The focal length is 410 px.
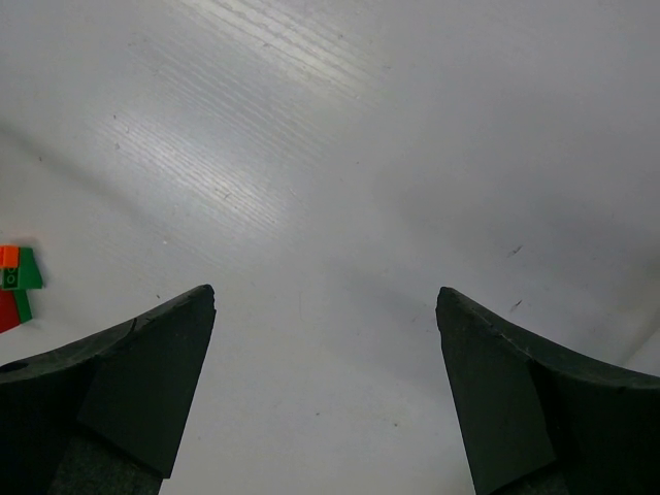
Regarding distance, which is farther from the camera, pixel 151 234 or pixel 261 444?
pixel 261 444

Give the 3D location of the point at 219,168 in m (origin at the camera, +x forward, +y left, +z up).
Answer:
(0.267, 0.079, 0.051)

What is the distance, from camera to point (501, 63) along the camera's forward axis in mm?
222

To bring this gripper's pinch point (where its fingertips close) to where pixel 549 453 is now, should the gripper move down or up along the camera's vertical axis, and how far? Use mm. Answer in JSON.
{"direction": "down", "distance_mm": 17}

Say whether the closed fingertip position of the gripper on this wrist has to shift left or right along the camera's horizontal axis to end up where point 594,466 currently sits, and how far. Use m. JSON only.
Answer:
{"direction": "right", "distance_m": 0.044}

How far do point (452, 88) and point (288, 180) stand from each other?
11.3 cm

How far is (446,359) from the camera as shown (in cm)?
13.6

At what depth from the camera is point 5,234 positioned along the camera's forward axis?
31.1 centimetres

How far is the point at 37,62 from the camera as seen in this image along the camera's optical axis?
0.269 meters

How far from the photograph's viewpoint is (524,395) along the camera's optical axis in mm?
78

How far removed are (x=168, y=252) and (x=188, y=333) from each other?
0.600ft

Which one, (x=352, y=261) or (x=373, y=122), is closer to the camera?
(x=373, y=122)

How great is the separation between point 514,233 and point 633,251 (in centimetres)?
6.9

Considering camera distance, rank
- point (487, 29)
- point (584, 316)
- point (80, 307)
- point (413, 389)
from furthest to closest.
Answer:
point (80, 307) → point (413, 389) → point (584, 316) → point (487, 29)

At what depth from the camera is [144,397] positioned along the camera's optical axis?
98 millimetres

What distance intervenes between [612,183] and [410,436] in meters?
0.214

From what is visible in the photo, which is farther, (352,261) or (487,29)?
(352,261)

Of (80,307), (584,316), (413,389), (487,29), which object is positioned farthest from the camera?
(80,307)

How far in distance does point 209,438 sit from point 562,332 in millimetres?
278

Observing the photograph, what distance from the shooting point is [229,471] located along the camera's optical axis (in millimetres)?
334

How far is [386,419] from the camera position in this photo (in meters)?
0.295

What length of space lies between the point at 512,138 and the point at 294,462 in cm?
28.4

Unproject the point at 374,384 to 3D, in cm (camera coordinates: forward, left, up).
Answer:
(28.9, -2.6, -9.9)

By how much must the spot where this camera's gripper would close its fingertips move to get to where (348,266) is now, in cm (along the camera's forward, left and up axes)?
(12.0, -1.2, 0.5)

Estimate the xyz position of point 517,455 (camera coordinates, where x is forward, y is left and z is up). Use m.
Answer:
(0.081, -0.036, -0.042)

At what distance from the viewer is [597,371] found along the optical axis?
73mm

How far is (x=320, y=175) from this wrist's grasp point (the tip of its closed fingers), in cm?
12.4
